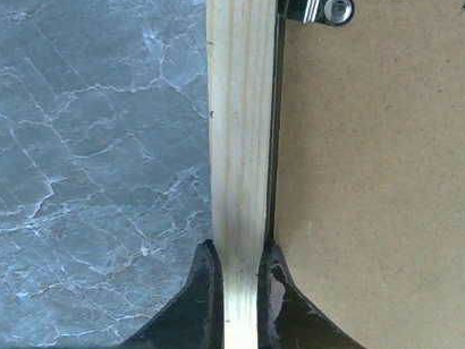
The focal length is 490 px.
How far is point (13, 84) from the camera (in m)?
0.142
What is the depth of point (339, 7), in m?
0.118
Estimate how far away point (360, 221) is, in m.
0.154
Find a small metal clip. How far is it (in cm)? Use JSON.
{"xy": [311, 5], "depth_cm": 11.7}
